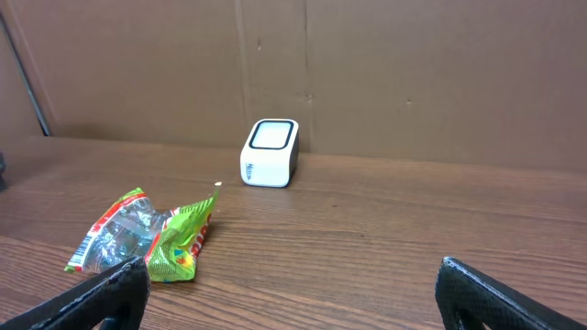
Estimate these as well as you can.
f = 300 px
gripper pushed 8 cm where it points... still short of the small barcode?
Yep.
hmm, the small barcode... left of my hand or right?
Left, I think.
